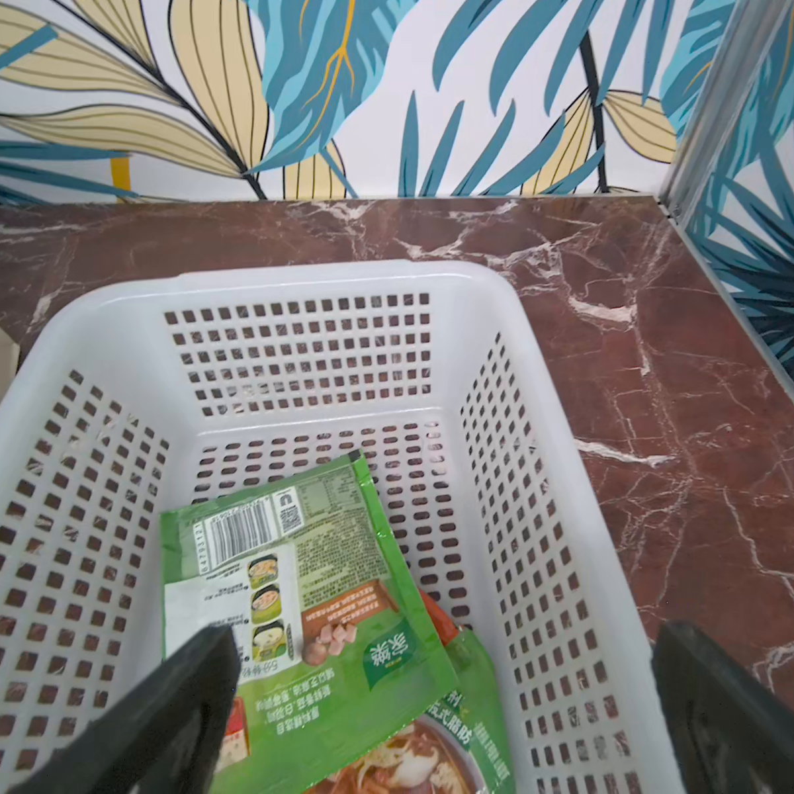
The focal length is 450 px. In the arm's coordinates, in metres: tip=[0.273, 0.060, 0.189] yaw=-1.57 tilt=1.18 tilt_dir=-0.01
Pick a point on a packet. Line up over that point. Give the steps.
Packet: at (284, 564)
Spot straight below the gripper: (436, 737)
Gap right in the picture: about -0.088 m
Gap up in the picture: about 0.072 m
Picture right, in the arm's axes = (cos(yaw), sin(yaw)) = (cos(-1.57), sin(-1.57)) = (0.001, -1.000)
Picture up, in the arm's axes = (-sin(yaw), cos(yaw)) = (1.000, 0.001)
Move = gap right * picture right + gap up * picture up = -0.088 * (0.001, -1.000) + 0.072 * (1.000, 0.001) = (0.072, 0.088) m
Target = tip + move = (0.273, 0.060) + (0.072, 0.088) = (0.345, 0.148) m
Length of the move = sqrt(0.072^2 + 0.088^2) = 0.114 m
Lined up before moving (within 0.02 m)? 0.114 >= 0.02, so no
